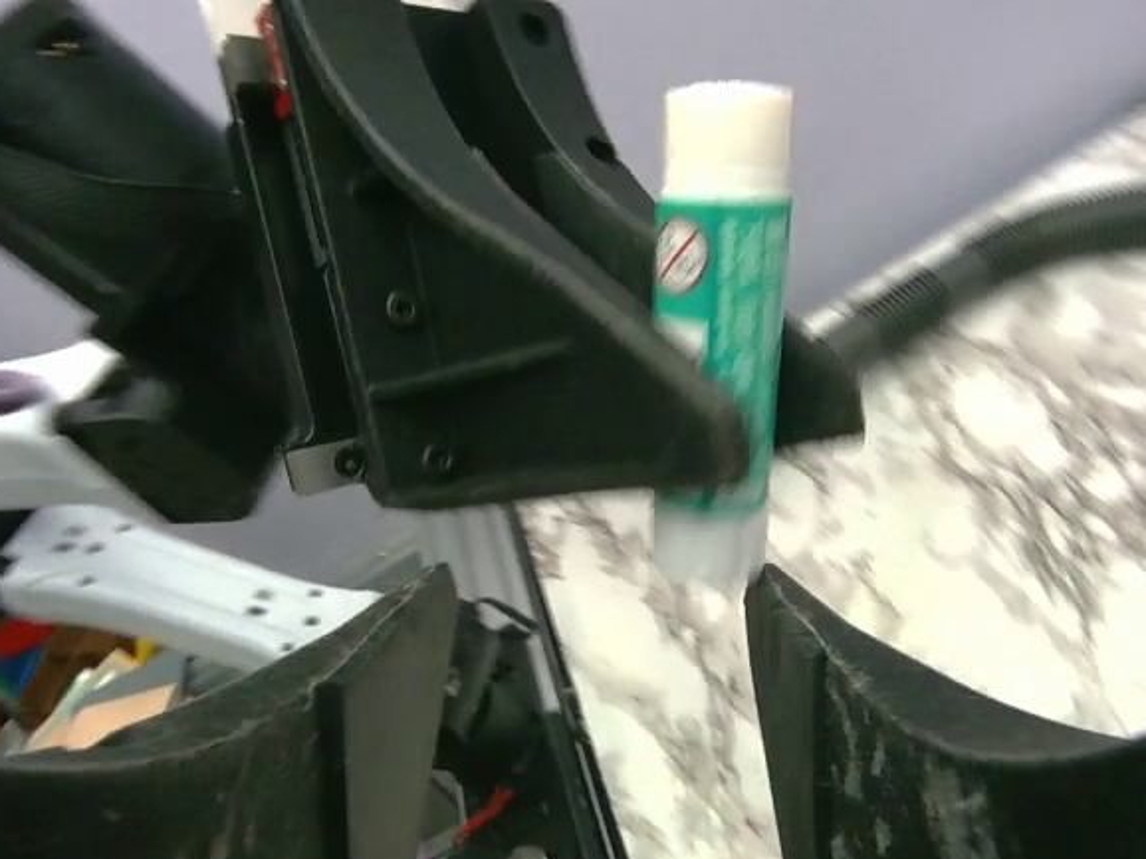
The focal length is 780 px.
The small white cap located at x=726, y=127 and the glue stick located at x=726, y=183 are 7 millimetres apart.
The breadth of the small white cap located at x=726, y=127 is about 17 millimetres.
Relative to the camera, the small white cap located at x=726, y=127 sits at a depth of 105 millimetres.
